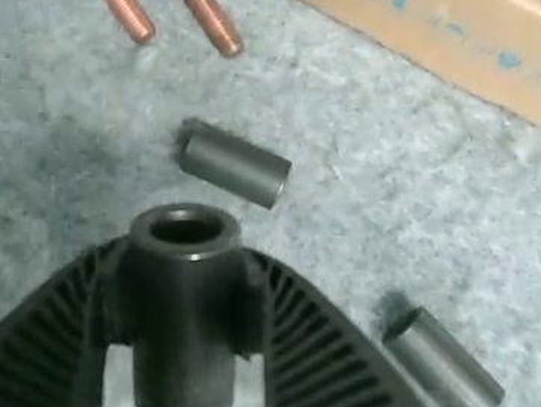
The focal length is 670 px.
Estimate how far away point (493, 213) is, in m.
0.244
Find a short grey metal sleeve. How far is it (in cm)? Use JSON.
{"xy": [464, 388], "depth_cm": 20.1}
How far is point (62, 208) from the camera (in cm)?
21.5
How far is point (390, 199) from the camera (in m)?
0.239
